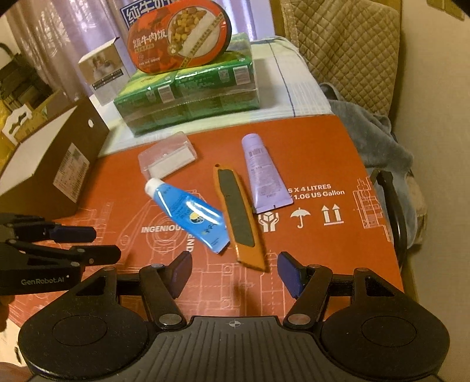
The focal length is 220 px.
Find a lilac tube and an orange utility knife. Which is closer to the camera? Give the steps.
Lilac tube: pixel (263, 173), depth ≈ 26.4 cm
Orange utility knife: pixel (238, 217), depth ≈ 23.3 cm
Compare the depths: 23.3 < 26.4
Closer: orange utility knife
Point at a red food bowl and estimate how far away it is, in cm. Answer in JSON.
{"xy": [179, 38], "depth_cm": 28.7}
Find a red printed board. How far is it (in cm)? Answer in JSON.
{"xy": [323, 152], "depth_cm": 28.5}
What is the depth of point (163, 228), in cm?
27.2
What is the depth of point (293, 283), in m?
0.101
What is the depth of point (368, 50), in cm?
49.3
